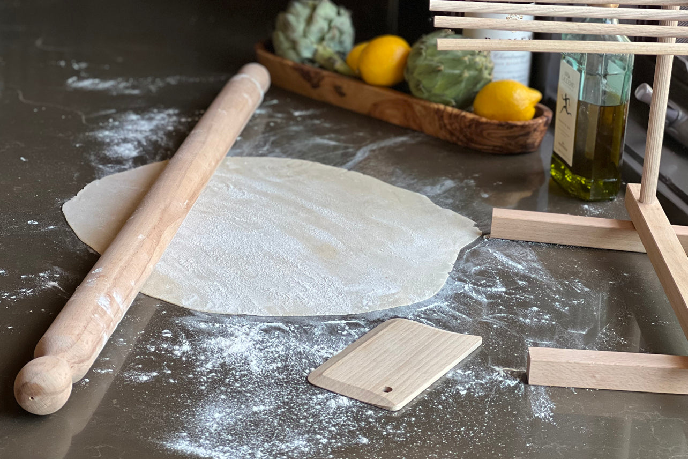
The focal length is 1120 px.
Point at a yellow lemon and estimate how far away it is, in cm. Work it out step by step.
Pixel: (506, 101)
Edges: (473, 102), (539, 101)
Span in the image = sqrt((539 - 473)^2 + (102 - 101)^2) = 66 px
Real span ≈ 7.7 cm
Depth = focal length * real span / span in the image = 1120 * 7.7 / 66 = 130.7 cm
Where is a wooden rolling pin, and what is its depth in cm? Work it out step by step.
Pixel: (135, 250)
Edges: (28, 410), (262, 66)
Span in the image = sqrt((262 - 28)^2 + (410 - 66)^2) = 416 px
Real span ≈ 38.0 cm
Depth = focal length * real span / span in the image = 1120 * 38.0 / 416 = 102.3 cm
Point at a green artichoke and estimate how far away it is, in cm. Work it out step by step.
Pixel: (446, 72)
Edges: (406, 62), (491, 80)
Span in the image = sqrt((491 - 406)^2 + (80 - 62)^2) = 87 px
Real span ≈ 10.5 cm
Depth = focal length * real span / span in the image = 1120 * 10.5 / 87 = 135.2 cm
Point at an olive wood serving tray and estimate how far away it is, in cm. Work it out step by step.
Pixel: (408, 108)
Edges: (257, 58), (538, 143)
Span in the image = sqrt((538 - 257)^2 + (143 - 58)^2) = 294 px
Real span ≈ 37.2 cm
Depth = focal length * real span / span in the image = 1120 * 37.2 / 294 = 141.7 cm
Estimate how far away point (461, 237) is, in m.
1.15
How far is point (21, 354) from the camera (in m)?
0.97
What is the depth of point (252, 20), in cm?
185.0
